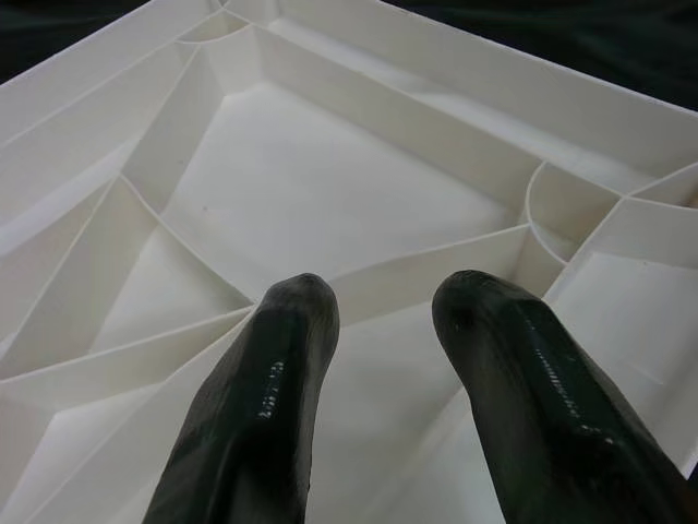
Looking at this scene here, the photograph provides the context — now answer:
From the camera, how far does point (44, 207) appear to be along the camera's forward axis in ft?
0.652

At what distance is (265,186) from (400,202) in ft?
0.202

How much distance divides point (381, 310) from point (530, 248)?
5.7cm

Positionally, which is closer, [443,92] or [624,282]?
[624,282]

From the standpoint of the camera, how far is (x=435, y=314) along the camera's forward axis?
0.324 ft

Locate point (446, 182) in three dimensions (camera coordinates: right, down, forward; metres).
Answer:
(0.039, -0.034, 0.186)

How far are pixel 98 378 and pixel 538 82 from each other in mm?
203

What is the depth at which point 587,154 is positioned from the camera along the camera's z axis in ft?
0.599

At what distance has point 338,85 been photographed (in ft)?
0.688

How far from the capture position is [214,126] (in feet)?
0.743

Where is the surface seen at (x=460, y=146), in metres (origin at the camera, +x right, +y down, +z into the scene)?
(0.044, -0.047, 0.181)

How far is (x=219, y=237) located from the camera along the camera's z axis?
7.24 inches

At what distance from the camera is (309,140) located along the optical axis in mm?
212

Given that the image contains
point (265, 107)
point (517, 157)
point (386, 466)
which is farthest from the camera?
point (265, 107)

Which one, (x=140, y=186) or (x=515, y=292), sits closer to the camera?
(x=515, y=292)

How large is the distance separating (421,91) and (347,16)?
62 mm

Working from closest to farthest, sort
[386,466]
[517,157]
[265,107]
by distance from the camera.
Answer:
[386,466], [517,157], [265,107]

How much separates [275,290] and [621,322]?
11.6cm

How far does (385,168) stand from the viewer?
0.643 feet

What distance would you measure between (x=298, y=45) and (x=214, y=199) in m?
0.087

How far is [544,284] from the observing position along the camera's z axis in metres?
0.150

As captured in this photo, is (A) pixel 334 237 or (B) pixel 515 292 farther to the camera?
(A) pixel 334 237

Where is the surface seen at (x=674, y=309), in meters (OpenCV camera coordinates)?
(0.103, 0.015, 0.141)
